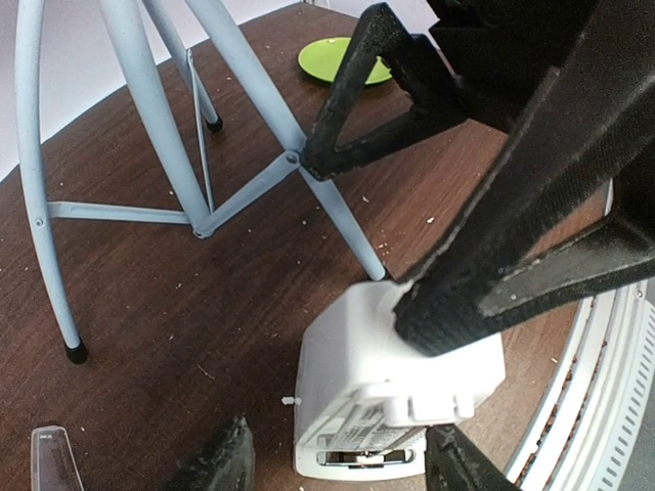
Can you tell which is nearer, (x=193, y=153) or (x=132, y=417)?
(x=132, y=417)

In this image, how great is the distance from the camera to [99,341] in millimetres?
255

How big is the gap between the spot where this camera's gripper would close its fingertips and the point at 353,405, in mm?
23

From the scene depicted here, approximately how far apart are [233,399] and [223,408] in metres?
0.011

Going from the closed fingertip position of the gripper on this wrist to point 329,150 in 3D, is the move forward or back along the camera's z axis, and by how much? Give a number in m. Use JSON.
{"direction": "forward", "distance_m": 0.044}

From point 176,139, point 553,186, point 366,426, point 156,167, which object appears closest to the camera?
point 553,186

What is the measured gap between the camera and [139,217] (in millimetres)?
233

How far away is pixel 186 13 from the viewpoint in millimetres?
476

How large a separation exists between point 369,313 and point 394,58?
10.8 cm

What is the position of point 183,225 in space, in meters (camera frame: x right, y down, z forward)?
(-0.151, -0.030, 0.319)

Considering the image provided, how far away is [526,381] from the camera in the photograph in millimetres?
258

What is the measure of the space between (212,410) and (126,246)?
0.609 ft

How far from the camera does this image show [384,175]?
1.190 ft

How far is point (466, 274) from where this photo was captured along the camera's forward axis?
0.055 meters

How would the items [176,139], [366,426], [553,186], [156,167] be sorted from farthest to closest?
[156,167] > [176,139] > [366,426] > [553,186]

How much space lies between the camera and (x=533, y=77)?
88 mm

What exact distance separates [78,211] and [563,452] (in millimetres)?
423

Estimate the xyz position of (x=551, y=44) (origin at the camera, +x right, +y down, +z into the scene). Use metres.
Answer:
(0.055, -0.055, 0.066)

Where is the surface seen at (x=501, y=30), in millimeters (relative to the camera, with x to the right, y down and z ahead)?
(49, -67, 79)

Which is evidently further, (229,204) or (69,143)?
(69,143)

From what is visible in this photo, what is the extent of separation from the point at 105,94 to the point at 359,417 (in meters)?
0.619

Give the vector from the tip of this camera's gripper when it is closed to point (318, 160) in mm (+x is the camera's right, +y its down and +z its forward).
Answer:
(-8, -92, 44)

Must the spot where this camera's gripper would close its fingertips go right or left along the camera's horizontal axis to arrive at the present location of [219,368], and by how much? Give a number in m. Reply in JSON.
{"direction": "left", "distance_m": 0.094}

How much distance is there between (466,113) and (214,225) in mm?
196

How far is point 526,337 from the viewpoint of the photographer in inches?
10.98

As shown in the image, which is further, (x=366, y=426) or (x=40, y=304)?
(x=40, y=304)

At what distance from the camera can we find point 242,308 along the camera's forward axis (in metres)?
0.281
